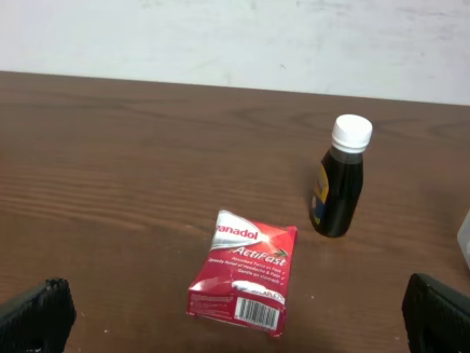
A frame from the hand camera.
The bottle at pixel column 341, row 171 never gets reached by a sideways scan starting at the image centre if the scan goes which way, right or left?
Left.
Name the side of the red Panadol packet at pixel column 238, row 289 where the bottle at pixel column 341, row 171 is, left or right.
Right.
